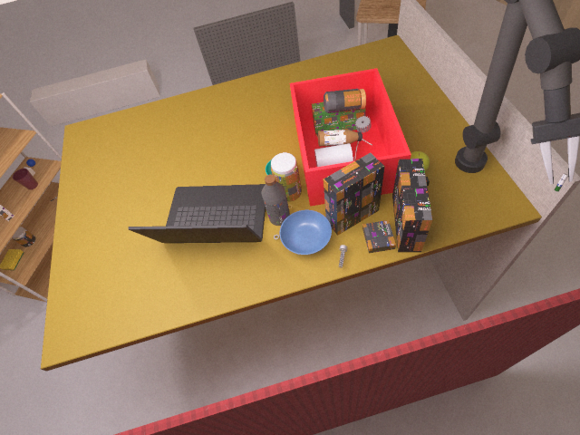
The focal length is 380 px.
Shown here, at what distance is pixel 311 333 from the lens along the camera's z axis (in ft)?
6.284

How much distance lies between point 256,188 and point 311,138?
0.956ft

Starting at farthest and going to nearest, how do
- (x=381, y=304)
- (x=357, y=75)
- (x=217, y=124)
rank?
(x=381, y=304) → (x=217, y=124) → (x=357, y=75)

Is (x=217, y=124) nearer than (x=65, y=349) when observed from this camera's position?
No

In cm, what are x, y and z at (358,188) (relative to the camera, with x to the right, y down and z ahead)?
(18.2, -7.8, 102.2)

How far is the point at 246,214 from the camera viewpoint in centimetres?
122.6

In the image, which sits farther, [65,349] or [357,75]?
[357,75]

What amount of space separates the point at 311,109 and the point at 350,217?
495 millimetres

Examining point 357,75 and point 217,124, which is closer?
point 357,75

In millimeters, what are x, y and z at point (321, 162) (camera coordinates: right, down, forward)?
(98, -171, 1201)

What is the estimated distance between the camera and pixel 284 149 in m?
1.377

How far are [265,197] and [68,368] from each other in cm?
160.2

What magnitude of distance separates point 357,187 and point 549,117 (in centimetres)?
44.6

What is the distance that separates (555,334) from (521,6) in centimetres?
91.9

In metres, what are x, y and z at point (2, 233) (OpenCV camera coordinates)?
(-1.421, 0.078, 1.896)

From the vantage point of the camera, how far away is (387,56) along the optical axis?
1.596 meters

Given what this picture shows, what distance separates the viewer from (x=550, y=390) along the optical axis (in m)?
1.659

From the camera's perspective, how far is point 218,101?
61.73 inches

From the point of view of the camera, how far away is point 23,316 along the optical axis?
215.5 cm

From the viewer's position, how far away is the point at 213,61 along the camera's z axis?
2652mm

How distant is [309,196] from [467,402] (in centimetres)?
122.5

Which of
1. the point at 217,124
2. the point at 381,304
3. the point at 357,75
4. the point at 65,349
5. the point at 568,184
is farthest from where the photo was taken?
the point at 381,304

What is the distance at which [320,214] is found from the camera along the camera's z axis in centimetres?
116.3
